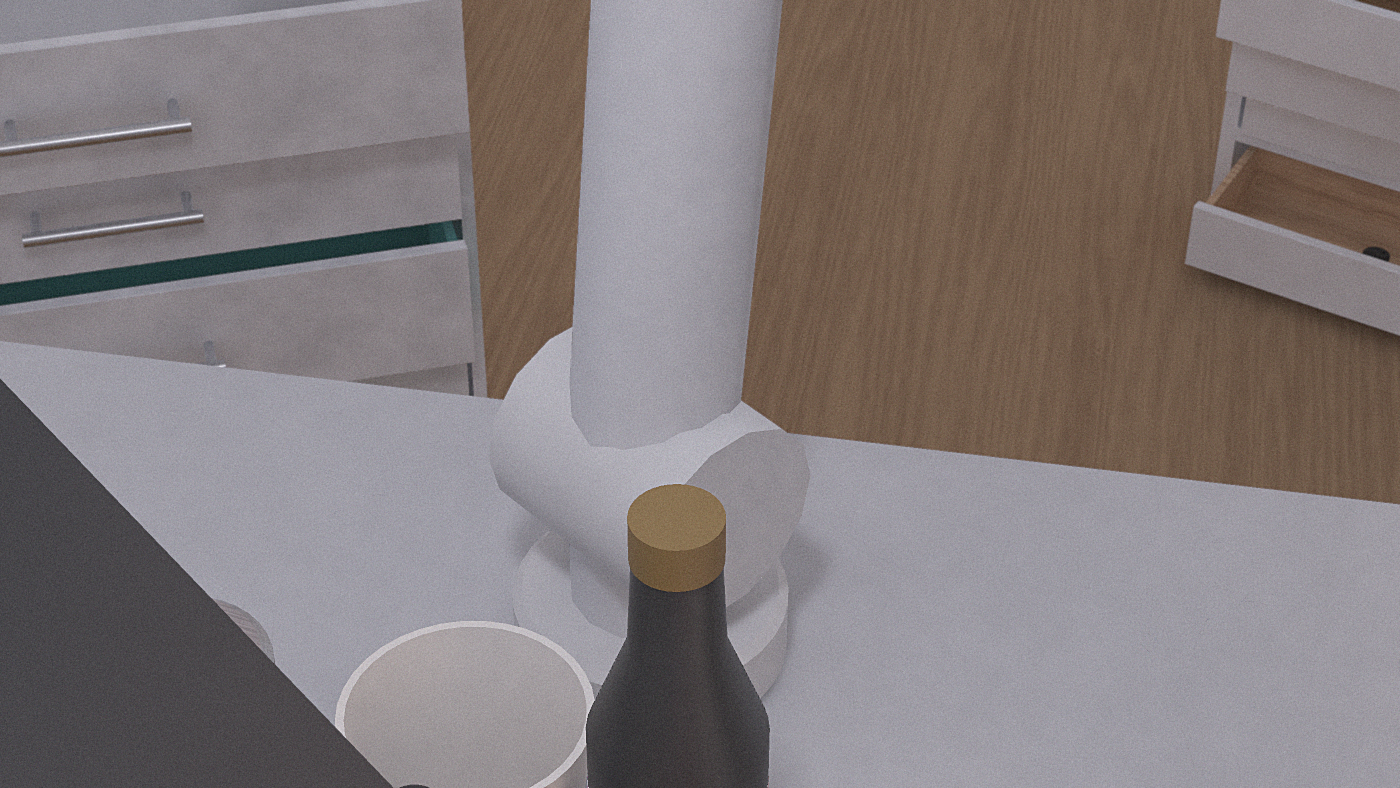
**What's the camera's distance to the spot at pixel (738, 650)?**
Estimated at 1018 mm.

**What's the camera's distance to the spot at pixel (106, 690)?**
Estimated at 622 mm.

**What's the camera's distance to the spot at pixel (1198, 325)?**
Estimated at 2578 mm.

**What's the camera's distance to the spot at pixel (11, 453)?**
Estimated at 689 mm.

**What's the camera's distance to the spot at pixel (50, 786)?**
Estimated at 599 mm.

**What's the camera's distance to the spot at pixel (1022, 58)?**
Estimated at 2955 mm.

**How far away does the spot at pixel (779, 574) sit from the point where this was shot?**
I'd estimate 1053 mm.

